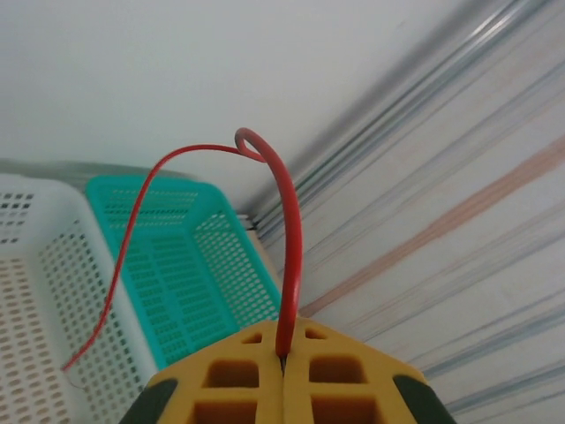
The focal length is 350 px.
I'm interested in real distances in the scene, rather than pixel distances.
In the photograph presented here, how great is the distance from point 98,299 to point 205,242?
0.903 feet

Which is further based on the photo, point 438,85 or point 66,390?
point 438,85

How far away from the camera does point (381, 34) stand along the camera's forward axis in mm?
609

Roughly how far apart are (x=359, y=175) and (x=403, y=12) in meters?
0.323

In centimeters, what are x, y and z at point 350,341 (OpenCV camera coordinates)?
(1.6, 3.0, 7.7)

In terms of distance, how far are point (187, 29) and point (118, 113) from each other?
0.148 m

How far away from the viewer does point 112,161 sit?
1.757 feet

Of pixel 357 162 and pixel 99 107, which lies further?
pixel 357 162

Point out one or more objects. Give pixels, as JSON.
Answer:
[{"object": "thin red cable", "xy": [297, 256]}]

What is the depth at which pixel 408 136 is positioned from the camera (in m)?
0.717

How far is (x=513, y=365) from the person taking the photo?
610 mm

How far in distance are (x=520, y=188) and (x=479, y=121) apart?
14.4 cm

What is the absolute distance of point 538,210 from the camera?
0.595m

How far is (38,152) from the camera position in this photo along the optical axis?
45.5cm

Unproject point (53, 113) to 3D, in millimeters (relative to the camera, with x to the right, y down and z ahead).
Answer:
(-277, -118, 418)

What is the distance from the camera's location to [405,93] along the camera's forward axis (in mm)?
708

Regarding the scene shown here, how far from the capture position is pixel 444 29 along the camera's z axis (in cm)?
67.4

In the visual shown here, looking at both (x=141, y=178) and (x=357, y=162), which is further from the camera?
(x=357, y=162)
